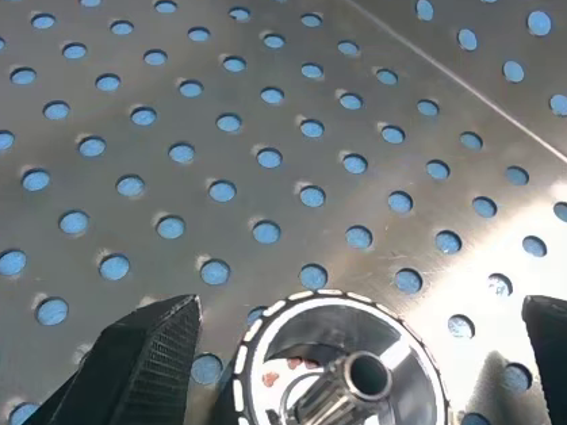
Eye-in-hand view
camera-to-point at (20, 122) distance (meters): 0.136
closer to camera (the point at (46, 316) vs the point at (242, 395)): point at (242, 395)
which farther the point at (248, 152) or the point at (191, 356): point at (248, 152)
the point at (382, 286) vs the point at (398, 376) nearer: point at (398, 376)
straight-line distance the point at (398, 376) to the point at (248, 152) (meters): 0.073
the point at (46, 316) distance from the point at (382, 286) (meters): 0.073
